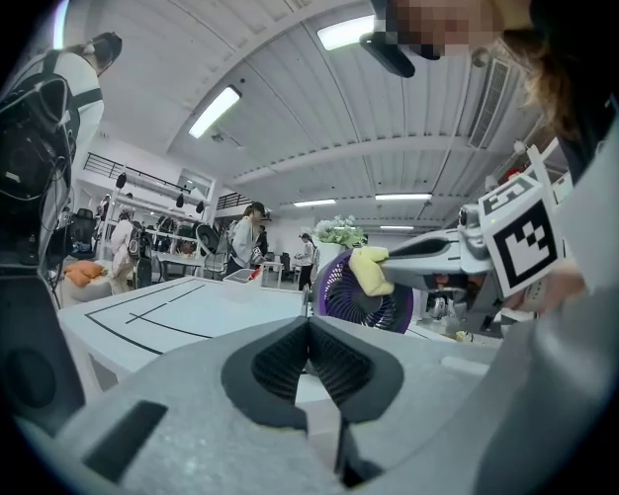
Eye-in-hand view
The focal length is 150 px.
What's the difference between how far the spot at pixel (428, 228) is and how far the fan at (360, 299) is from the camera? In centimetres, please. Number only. 433
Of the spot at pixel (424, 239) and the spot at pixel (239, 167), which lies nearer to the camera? spot at pixel (424, 239)
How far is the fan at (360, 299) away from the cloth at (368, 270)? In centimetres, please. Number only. 5
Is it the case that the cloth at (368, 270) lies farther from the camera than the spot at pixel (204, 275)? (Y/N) N.
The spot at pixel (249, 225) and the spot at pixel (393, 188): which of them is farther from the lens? spot at pixel (393, 188)
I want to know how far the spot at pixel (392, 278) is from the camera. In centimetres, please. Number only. 17
